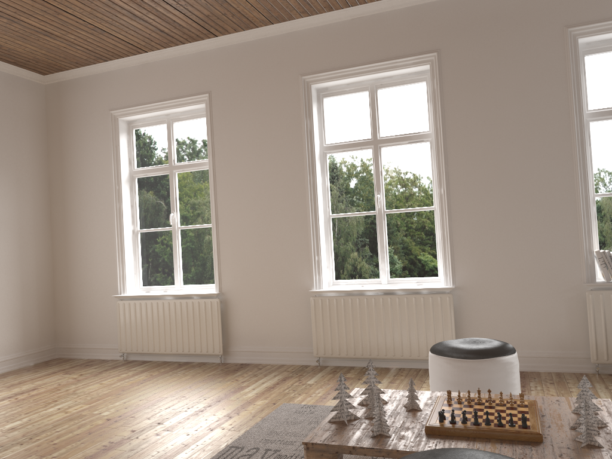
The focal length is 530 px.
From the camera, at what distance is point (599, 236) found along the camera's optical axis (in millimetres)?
4122

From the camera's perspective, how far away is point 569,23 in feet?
13.2

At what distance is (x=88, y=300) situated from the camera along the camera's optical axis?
5662 millimetres

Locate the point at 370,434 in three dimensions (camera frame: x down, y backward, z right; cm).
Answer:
(82, -212, 26)

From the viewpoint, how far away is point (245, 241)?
4993 millimetres

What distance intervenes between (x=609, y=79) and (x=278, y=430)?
3570 mm

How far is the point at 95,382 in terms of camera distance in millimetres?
4540

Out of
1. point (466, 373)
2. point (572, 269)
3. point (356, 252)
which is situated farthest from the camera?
point (356, 252)

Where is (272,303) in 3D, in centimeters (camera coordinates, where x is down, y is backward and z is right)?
(69, -489, -31)

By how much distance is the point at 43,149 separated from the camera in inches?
230

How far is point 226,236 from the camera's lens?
5.07 m

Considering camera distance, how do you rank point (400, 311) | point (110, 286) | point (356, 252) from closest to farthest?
point (400, 311), point (356, 252), point (110, 286)

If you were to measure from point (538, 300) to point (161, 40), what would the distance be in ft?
13.3

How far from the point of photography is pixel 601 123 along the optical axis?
162 inches

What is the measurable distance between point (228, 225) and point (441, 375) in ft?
8.74

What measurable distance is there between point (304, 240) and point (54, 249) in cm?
295

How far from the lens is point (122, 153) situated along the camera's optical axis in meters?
5.60

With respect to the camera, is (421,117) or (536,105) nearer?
(536,105)

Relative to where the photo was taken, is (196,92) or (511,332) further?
(196,92)

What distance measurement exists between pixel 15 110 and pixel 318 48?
3.26 meters

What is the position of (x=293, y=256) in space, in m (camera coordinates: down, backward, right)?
(0.25, -4.82, -0.12)

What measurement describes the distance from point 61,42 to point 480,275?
14.1ft

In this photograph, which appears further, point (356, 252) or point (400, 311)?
point (356, 252)
